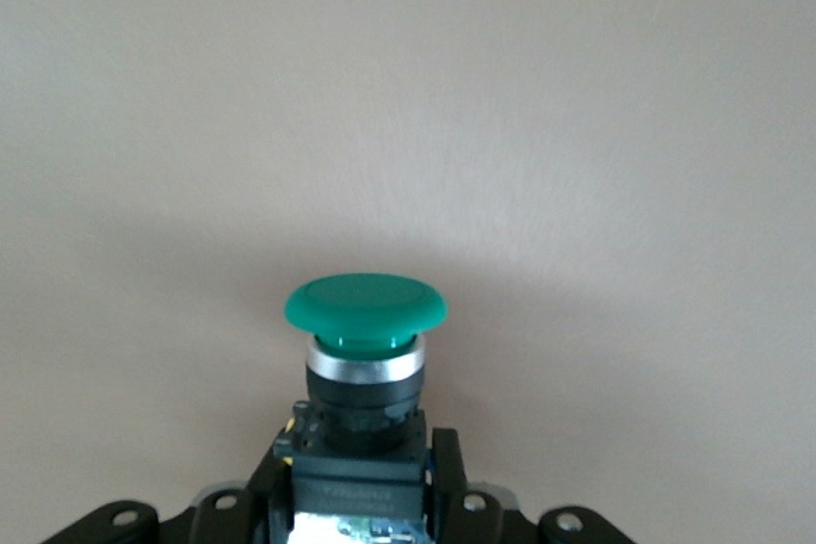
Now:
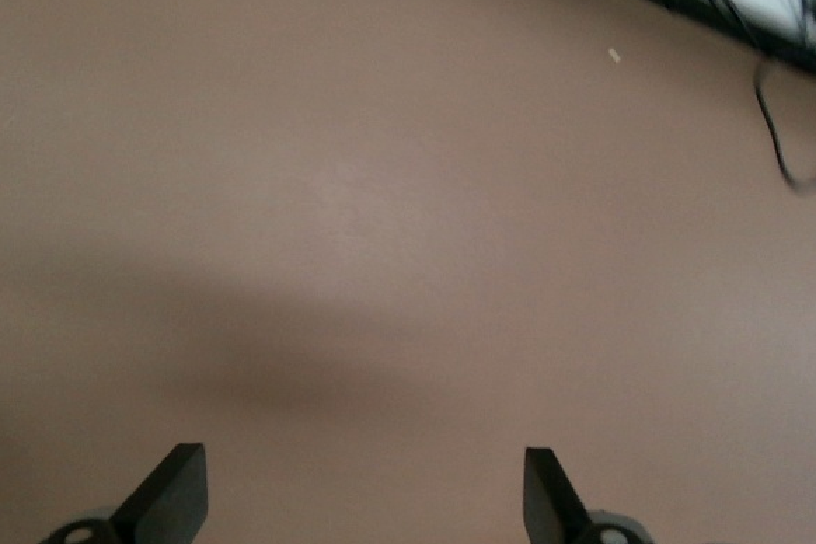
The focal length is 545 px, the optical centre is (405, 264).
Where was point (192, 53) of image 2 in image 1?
out of view
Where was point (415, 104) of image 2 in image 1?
out of view
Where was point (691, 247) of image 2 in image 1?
out of view
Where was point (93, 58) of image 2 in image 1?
out of view
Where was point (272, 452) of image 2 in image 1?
hidden
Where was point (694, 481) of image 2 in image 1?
out of view
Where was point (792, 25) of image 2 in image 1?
out of view
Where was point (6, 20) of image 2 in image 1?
out of view
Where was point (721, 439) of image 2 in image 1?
out of view
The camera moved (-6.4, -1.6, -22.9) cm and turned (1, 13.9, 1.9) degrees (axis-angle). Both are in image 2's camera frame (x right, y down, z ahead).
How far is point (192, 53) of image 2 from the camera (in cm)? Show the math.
Same point in image 1: out of view, so can't triangulate
Depth by eye: about 42.0 cm
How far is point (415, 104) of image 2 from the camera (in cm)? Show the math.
Same point in image 1: out of view, so can't triangulate
Depth by eye: about 45.5 cm
